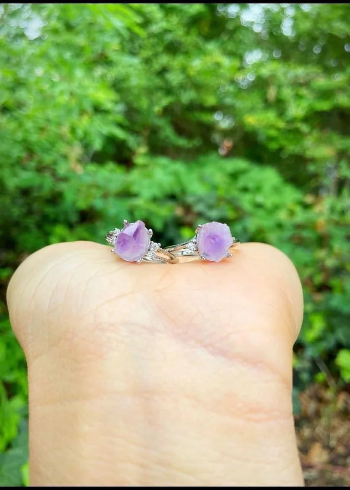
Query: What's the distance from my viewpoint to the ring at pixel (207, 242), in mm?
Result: ~132mm.
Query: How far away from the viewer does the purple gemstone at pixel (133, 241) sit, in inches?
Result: ~5.1in.
